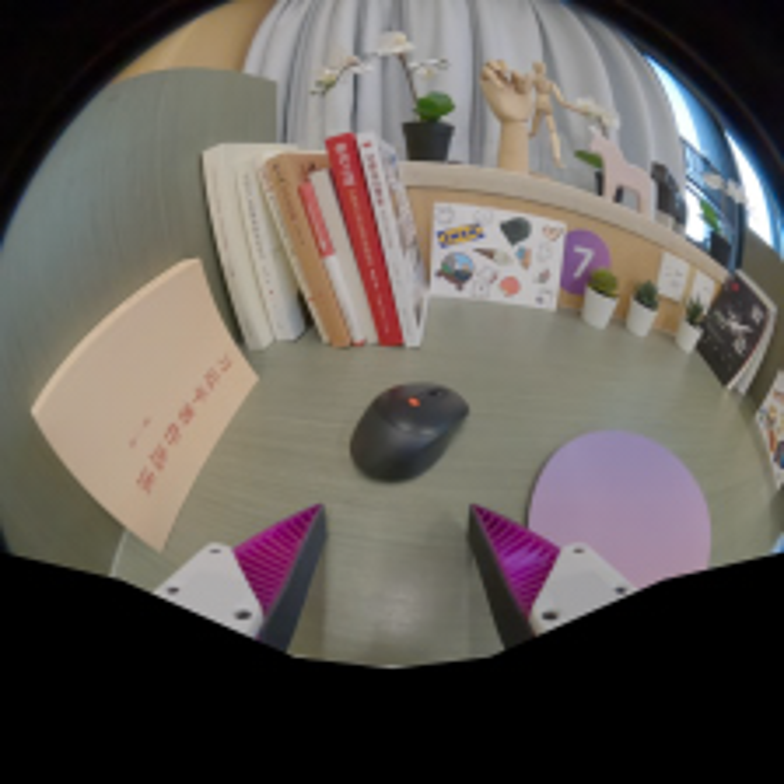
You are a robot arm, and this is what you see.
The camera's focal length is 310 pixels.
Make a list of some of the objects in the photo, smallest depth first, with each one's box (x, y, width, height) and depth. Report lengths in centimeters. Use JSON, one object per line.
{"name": "black computer mouse", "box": [350, 382, 119, 98], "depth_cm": 21.8}
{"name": "white book", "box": [252, 150, 77, 193], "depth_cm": 22.1}
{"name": "red book", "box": [326, 133, 76, 213], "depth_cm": 22.2}
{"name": "white book", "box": [203, 144, 70, 206], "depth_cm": 22.5}
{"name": "brown book", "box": [259, 150, 91, 196], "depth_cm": 22.8}
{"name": "white book", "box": [312, 172, 66, 171], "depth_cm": 25.3}
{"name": "white book", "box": [357, 133, 73, 213], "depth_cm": 26.4}
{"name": "white book", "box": [234, 144, 70, 196], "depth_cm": 32.3}
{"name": "small potted plant", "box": [581, 270, 39, 59], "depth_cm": 37.7}

